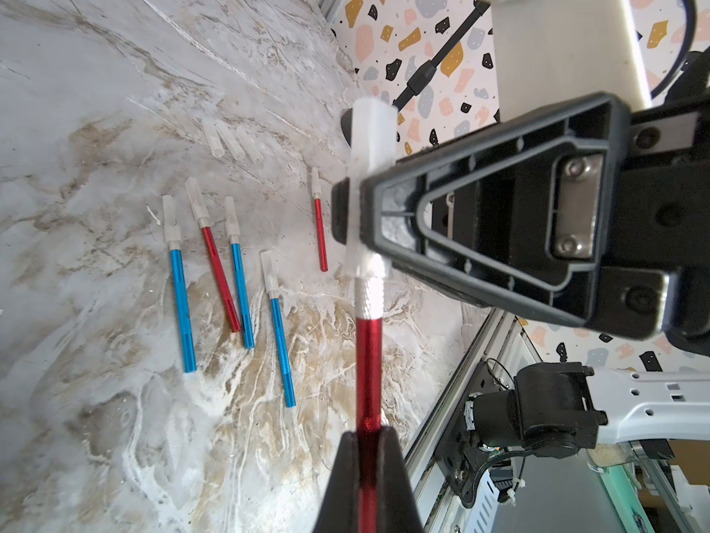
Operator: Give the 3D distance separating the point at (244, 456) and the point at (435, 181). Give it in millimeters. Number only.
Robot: 240
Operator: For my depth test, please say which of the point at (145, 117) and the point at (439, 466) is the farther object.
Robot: point at (439, 466)
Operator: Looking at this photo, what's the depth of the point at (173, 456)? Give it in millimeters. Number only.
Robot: 200
